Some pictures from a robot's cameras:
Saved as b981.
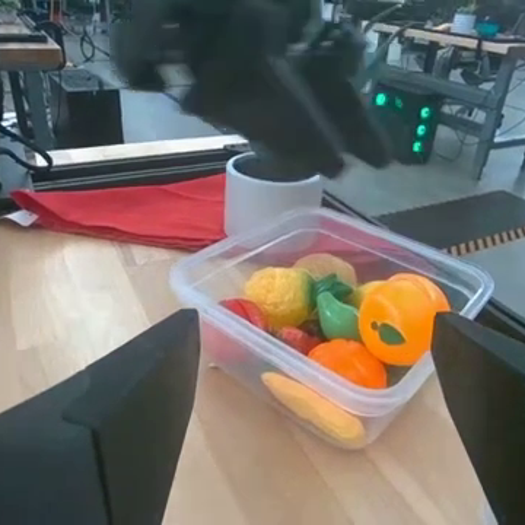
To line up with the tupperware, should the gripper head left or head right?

right

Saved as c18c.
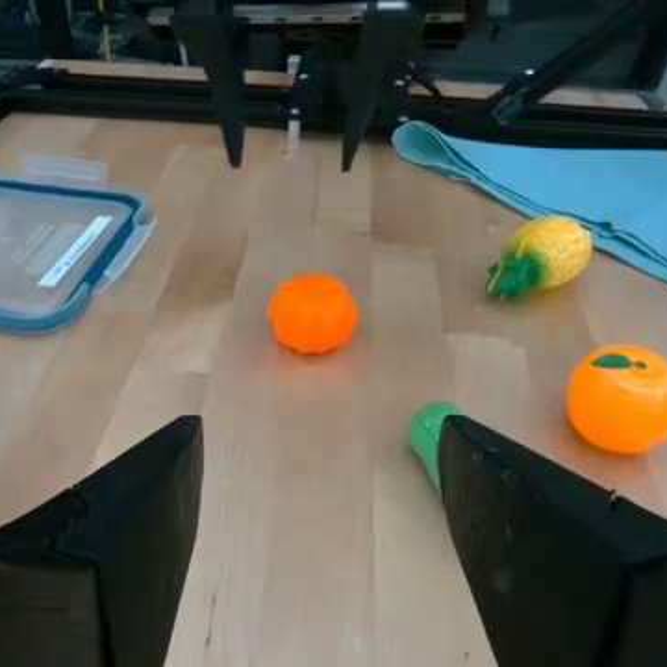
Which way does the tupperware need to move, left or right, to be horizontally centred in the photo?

right

